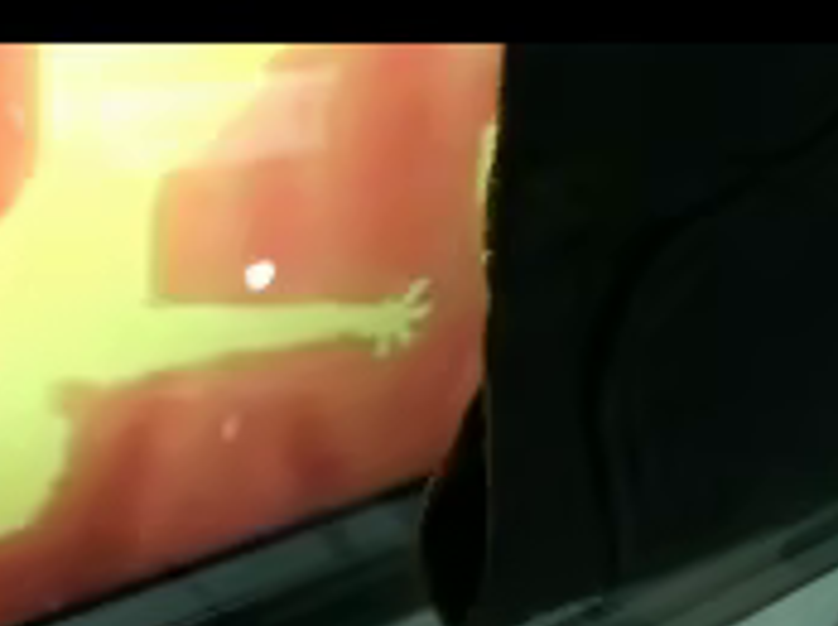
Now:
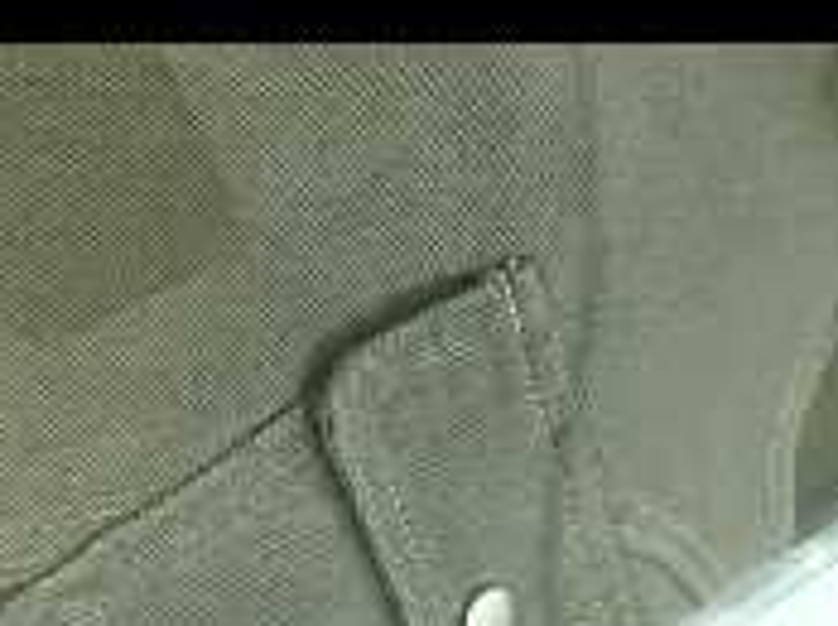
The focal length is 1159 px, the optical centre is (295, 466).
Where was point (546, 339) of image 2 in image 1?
out of view
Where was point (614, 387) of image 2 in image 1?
out of view
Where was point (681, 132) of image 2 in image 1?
out of view
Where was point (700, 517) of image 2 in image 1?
out of view
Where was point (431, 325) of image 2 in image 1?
out of view
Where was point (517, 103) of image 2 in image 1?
out of view
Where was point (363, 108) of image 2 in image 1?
out of view
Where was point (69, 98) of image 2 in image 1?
out of view
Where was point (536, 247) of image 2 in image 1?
out of view
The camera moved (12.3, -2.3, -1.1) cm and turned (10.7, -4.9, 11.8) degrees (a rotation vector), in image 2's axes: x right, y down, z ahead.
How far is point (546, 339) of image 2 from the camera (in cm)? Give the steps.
In image 1: out of view, so can't triangulate
Depth: about 29.9 cm
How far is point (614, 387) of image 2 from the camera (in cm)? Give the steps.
In image 1: out of view, so can't triangulate
Depth: about 32.0 cm
